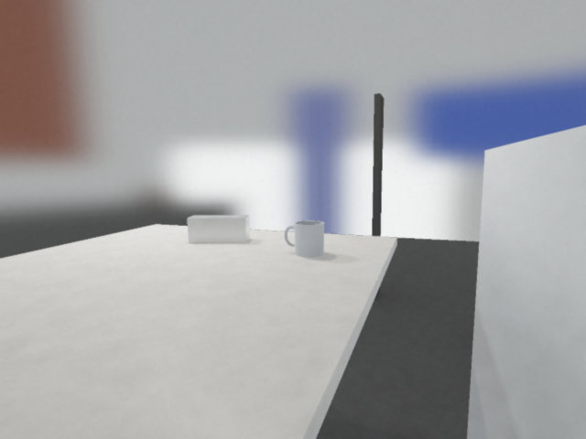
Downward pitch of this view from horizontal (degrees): 8°
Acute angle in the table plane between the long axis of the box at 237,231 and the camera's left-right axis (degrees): 4°
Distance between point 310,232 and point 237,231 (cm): 33.1 cm
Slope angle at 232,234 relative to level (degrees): 90°
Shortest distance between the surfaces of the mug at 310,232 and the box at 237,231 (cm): 19.9 cm
